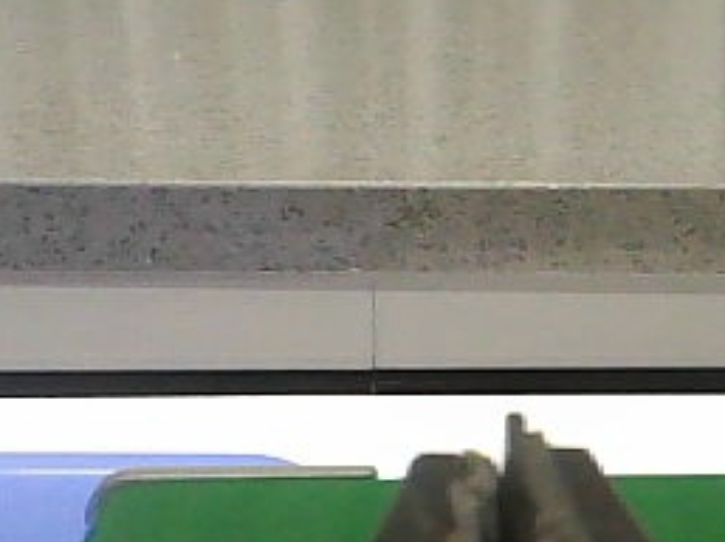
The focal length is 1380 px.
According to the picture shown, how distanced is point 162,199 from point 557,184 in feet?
0.521

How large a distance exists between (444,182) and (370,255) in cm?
4.3

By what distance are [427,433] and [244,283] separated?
0.099 m

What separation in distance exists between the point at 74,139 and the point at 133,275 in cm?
7.7

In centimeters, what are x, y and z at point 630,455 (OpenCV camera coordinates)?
(10.5, 7.2, 53.6)

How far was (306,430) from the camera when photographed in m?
0.566

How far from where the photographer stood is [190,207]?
0.566 metres

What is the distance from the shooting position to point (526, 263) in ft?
1.860

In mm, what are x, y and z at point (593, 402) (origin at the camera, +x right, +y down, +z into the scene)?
(97, 55, 576)

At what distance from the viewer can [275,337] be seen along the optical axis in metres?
0.594

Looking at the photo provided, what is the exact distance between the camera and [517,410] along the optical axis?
1.896ft

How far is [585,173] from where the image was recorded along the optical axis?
56.6 cm

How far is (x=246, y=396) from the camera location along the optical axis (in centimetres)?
59.7

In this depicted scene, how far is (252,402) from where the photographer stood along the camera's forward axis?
59.0 cm

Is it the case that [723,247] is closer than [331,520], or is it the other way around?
[331,520]

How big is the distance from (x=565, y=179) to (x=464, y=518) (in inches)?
18.36

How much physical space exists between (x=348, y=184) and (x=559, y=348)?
11.7cm

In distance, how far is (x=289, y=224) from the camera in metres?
0.566

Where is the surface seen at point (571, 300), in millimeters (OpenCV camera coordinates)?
(88, 13, 577)
